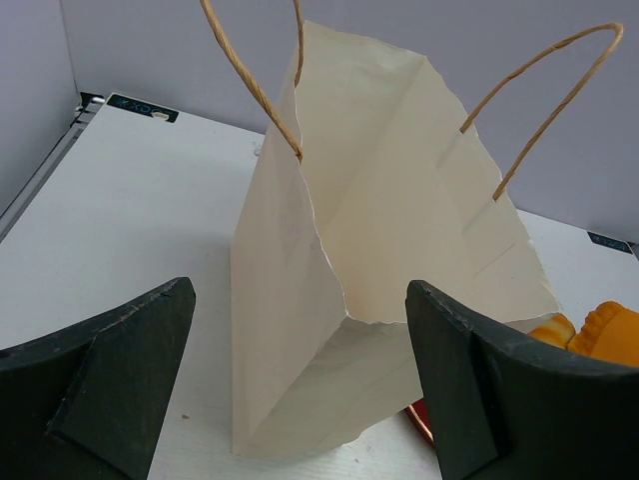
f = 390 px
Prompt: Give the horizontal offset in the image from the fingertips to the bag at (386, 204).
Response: 77mm to the right to line up with the bag at (386, 204).

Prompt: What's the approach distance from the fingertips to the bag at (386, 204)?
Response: Estimated 190mm.

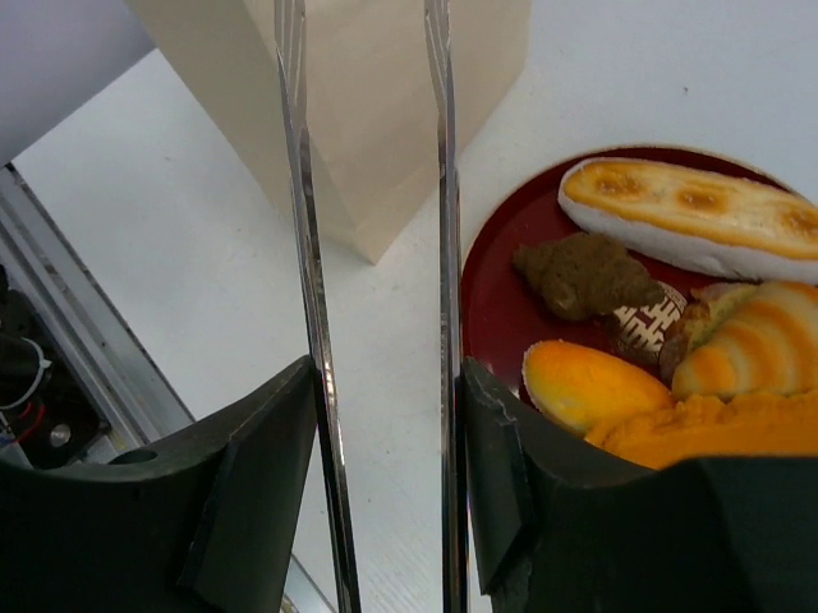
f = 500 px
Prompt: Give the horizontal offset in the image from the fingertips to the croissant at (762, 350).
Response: 223mm to the right to line up with the croissant at (762, 350).

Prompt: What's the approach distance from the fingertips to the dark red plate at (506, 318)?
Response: Estimated 177mm.

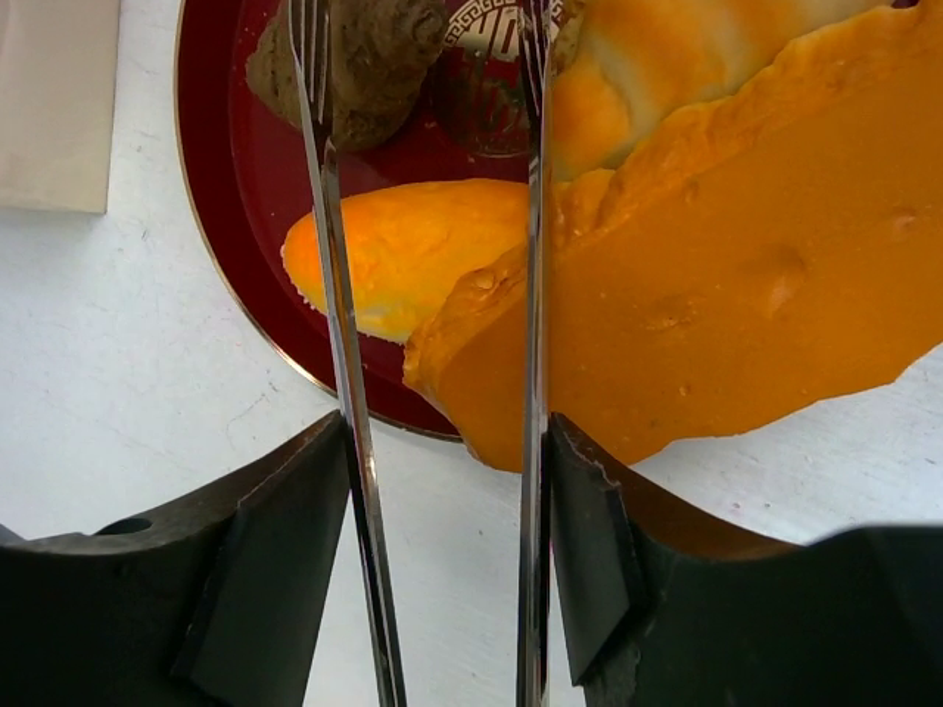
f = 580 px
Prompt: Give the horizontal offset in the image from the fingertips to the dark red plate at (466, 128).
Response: 3mm to the right to line up with the dark red plate at (466, 128).

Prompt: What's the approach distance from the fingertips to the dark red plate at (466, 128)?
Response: Estimated 148mm.

